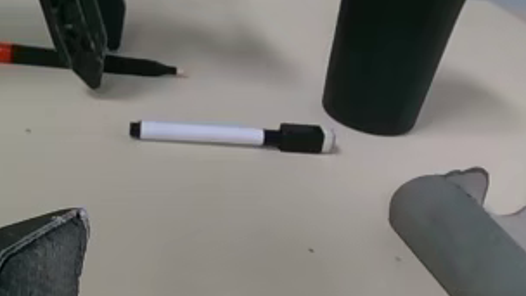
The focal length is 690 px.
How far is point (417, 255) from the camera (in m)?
0.303
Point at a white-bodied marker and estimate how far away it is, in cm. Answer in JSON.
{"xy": [291, 137], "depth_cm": 36.7}
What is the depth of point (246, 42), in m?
0.501
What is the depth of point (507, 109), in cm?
48.8
